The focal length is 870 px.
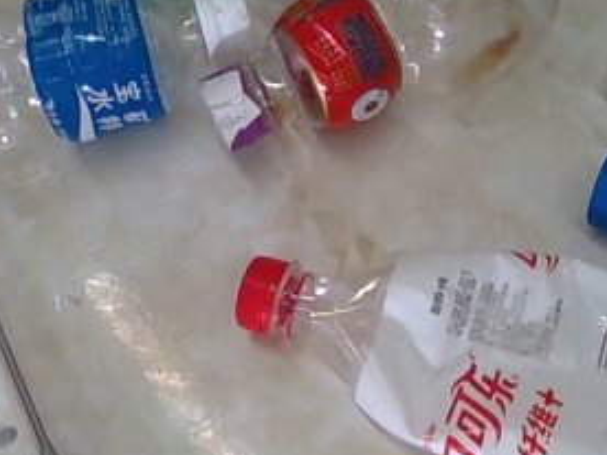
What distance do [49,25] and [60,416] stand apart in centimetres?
15.4

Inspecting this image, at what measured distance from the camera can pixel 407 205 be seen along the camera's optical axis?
356 millimetres

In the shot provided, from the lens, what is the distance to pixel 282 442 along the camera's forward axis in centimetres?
31.9

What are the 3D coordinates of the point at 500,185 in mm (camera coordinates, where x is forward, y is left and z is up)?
(356, -78, 16)

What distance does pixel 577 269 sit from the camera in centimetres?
30.9

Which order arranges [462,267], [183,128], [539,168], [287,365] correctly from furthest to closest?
[183,128] → [539,168] → [287,365] → [462,267]

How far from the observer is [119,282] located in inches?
13.91

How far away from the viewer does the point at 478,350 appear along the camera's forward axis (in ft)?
0.997

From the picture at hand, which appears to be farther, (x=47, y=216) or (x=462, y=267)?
(x=47, y=216)

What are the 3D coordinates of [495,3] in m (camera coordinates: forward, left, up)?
(0.342, -0.073, 0.085)

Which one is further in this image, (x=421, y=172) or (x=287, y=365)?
(x=421, y=172)

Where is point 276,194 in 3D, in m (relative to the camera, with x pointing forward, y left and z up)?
(0.364, 0.012, 0.013)

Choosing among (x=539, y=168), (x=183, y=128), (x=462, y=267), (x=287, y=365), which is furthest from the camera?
(x=183, y=128)

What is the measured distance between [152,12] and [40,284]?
12.1 centimetres

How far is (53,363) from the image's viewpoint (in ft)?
1.117

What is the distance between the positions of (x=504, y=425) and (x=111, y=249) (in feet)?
0.570

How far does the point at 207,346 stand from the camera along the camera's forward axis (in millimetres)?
338

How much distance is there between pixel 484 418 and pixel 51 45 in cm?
21.2

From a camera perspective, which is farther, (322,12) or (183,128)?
(183,128)

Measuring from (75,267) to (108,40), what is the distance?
0.095 m

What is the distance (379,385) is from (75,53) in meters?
0.171

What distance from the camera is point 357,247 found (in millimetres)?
350

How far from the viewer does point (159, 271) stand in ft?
1.161
